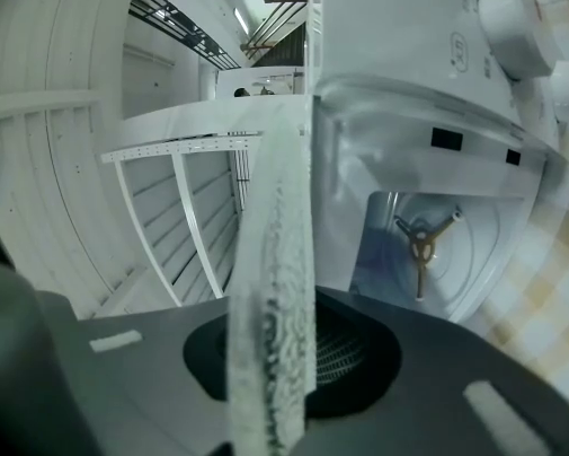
Along the camera's viewing axis, the roller hub located at (423, 247) is 236mm out.
Along the camera's viewing axis, the spot at pixel (181, 129) is 939mm out.
Along the camera's viewing axis, the spot at pixel (437, 165) is 67mm out.
